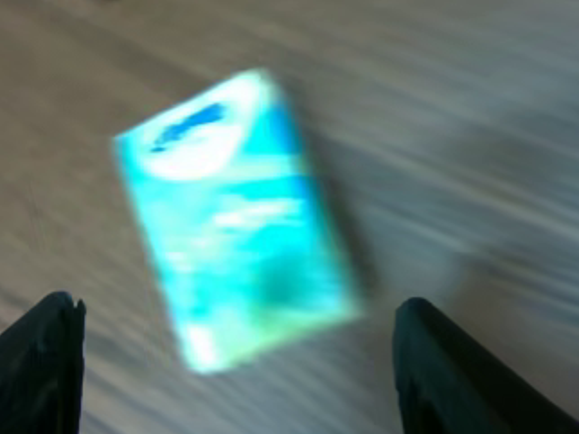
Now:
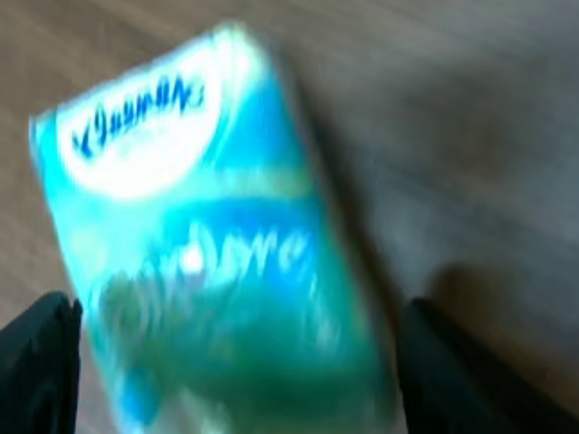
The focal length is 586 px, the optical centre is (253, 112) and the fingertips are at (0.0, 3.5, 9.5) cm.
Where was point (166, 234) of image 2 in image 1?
[209, 205]
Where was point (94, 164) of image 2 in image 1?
[160, 162]
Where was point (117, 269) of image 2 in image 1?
[176, 227]
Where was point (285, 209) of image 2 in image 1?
[285, 184]
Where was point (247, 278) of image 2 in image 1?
[260, 228]
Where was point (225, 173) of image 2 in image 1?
[248, 164]
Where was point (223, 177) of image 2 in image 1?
[247, 166]
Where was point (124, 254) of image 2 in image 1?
[181, 218]
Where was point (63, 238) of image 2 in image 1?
[143, 210]
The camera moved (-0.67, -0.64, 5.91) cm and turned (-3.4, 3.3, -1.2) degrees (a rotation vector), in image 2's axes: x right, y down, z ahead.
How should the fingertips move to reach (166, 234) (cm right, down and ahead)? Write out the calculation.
Match in image 1: (209, 205)
Lens distortion: small
With the camera's turn undone = (209, 205) rotated by (3.4, -3.3, 1.2) degrees = (174, 169)
Disparity in y = 169 - 234 = -65 px
Pixels from centre = 169 - 112 = 57 px
Depth = (focal length · move down - pixels from centre · move ahead) / disparity = (586 · (-0.64) - 57 · 5.91) / (-65) = (-375.04 - 336.87) / (-65) = -711.91 / (-65) = 11.0 cm
Right of the camera = (x - centre x) · depth / focal length = (166 - 253) · 11.0 / 586 = -1.6 cm
Down from the camera = (y - centre y) · depth / focal length = (234 - 112) · 11.0 / 586 = 2.3 cm
Offset = (right, down, depth) - fingertips = (-1.6, 2.3, 11.0) - (0.0, 3.5, 9.5) = (-1.6, -1.2, 1.5) cm
Is that point where the fingertips would close? no
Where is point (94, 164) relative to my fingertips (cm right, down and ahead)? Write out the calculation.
Match in image 1: (160, 162)
Lens distortion: small
With the camera's turn undone = (160, 162) rotated by (3.4, -3.3, 1.2) degrees = (125, 125)
Disparity in y = 125 - 164 = -39 px
Pixels from centre = 125 - 112 = 13 px
Depth = (focal length · move down - pixels from centre · move ahead) / disparity = (586 · (-0.64) - 13 · 5.91) / (-39) = (-375.04 - 76.83) / (-39) = -451.87 / (-39) = 11.6 cm
Right of the camera = (x - centre x) · depth / focal length = (94 - 253) · 11.6 / 586 = -3.1 cm
Down from the camera = (y - centre y) · depth / focal length = (164 - 112) · 11.6 / 586 = 1.0 cm
Offset = (right, down, depth) - fingertips = (-3.1, 1.0, 11.6) - (0.0, 3.5, 9.5) = (-3.1, -2.5, 2.1) cm
Is that point where the fingertips would close? no
